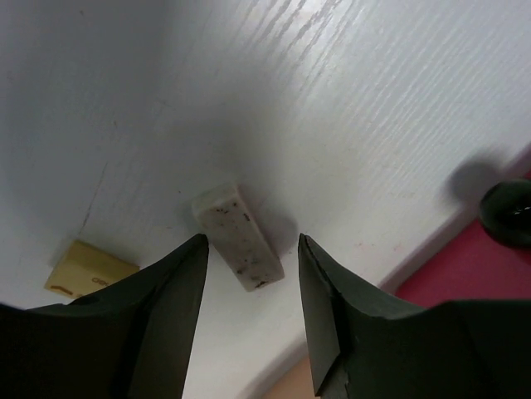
fingertips to the small yellow eraser at (85, 270): 72 mm.
the white eraser at (224, 216) distance (gripper tips): 24 mm.
jaw tip to the black round knob distance: 106 mm.
